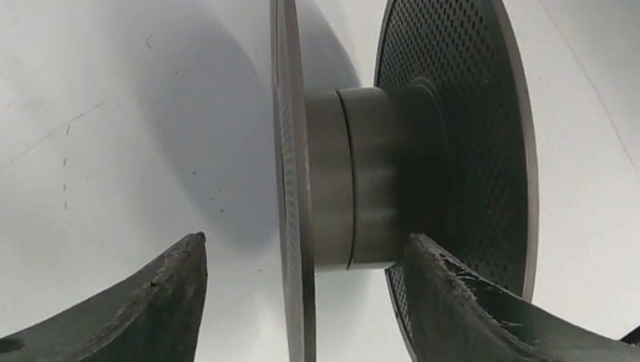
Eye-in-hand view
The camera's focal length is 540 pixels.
The depth of the spot at pixel (311, 139) is 20.4 cm.
The spot at pixel (528, 148) has a depth from the camera of 14.7 cm.
Along the camera's viewing axis, the spot at pixel (325, 81) is 34.0 cm out.
As far as I can tell, the spot at pixel (574, 93) is 35.9 cm from the camera.
